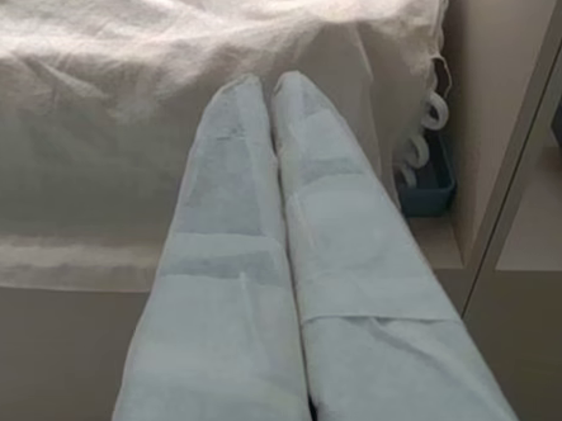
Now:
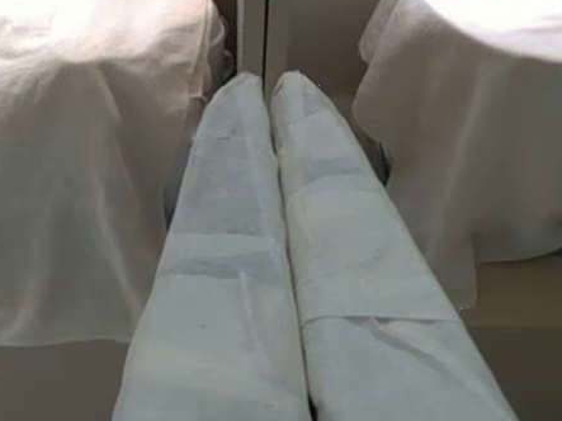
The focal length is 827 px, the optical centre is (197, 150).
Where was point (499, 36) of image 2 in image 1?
out of view
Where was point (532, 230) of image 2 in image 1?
out of view
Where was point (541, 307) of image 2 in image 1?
out of view
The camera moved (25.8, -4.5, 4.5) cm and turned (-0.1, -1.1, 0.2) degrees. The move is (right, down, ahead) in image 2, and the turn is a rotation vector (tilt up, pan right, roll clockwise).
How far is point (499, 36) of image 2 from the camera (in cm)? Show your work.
Same point in image 1: out of view, so can't triangulate
Depth ~ 73.1 cm
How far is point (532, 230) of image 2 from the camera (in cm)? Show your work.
Same point in image 1: out of view, so can't triangulate
Depth ~ 81.3 cm
